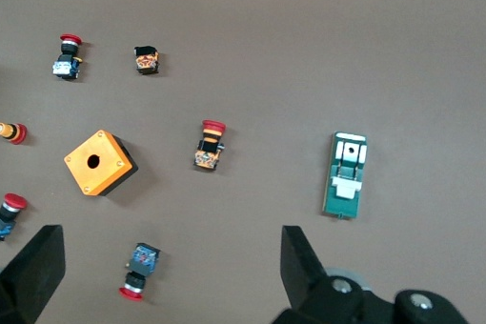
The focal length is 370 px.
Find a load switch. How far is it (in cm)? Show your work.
Location: (345, 173)
Opposite edges: (339, 217), (351, 133)
Span in the image = sqrt((351 - 339)^2 + (217 - 133)^2) = 85 px
True span: about 12.0 cm
Distance from the camera = focal length * true span / span in the image = 370 * 12.0 / 85 = 52.2 cm
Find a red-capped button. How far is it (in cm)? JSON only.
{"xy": [137, 270], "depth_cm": 55.2}
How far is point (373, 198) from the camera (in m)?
0.539
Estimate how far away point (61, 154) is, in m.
0.658
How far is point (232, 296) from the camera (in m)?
0.543
